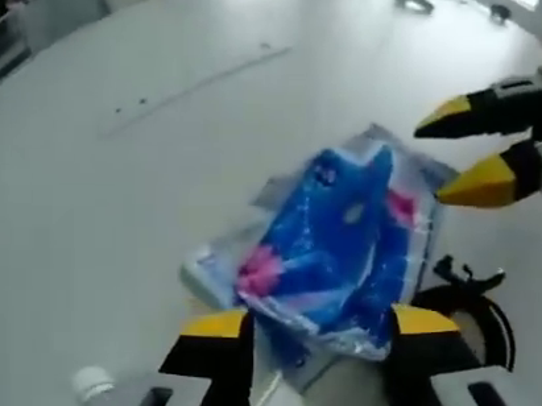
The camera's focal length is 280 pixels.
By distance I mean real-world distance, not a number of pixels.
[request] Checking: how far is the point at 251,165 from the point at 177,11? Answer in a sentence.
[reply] The estimated distance from the point at 177,11 to the point at 251,165 is 0.529 meters.
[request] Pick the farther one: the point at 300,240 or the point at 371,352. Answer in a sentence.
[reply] Of the point at 300,240 and the point at 371,352, the camera is farther from the point at 300,240.
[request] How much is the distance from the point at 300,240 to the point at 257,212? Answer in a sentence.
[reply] The point at 300,240 and the point at 257,212 sit about 0.041 meters from each other.
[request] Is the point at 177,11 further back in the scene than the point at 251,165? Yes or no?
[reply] Yes
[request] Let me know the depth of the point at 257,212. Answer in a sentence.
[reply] Seen from the camera, the point at 257,212 lies at a depth of 0.205 meters.
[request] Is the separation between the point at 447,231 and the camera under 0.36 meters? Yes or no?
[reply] Yes
